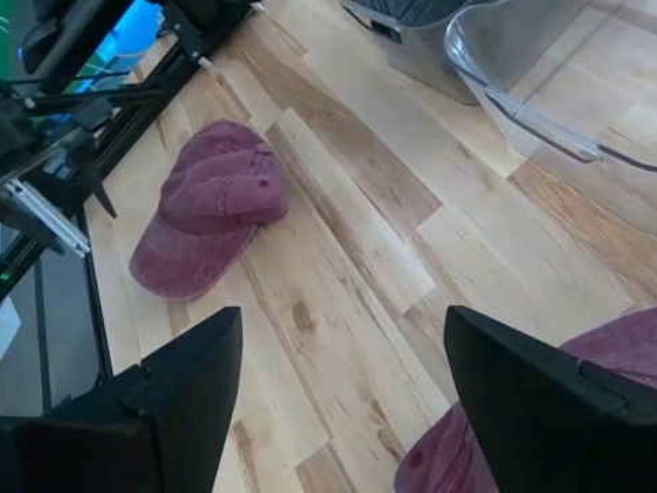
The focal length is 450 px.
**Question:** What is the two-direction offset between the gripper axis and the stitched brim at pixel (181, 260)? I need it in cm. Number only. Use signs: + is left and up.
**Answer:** +14.4, -11.9

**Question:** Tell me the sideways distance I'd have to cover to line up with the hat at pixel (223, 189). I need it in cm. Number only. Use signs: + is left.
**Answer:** +9.2

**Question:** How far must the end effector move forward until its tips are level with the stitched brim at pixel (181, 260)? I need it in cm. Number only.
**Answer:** 33.0

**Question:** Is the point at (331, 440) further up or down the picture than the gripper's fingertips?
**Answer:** down

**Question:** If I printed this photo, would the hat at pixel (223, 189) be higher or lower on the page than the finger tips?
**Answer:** higher

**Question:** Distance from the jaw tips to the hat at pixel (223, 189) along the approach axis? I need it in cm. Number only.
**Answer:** 31.6

